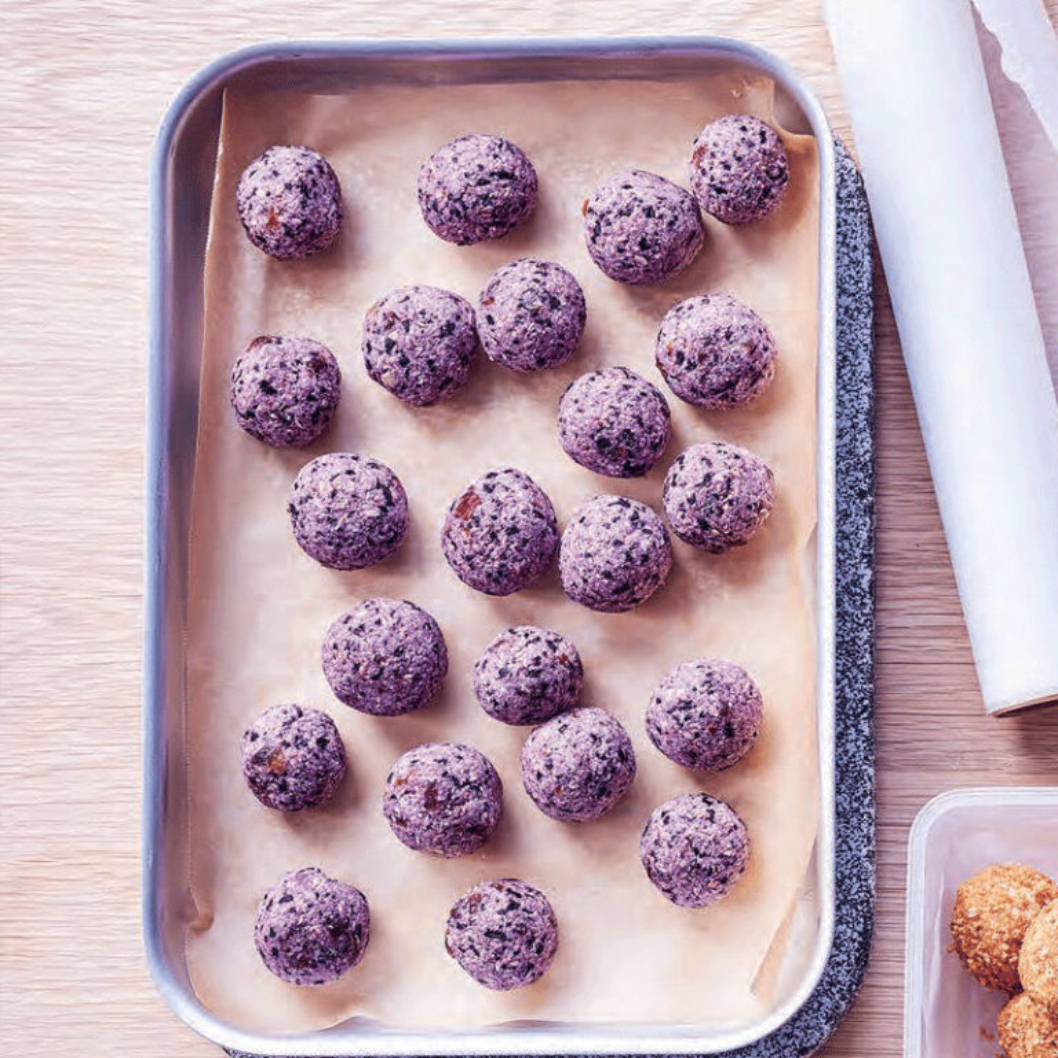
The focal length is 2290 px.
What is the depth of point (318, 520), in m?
0.712
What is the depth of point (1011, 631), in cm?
71.0
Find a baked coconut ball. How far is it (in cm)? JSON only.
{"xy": [500, 532], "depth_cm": 70.7}
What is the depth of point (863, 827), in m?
0.724
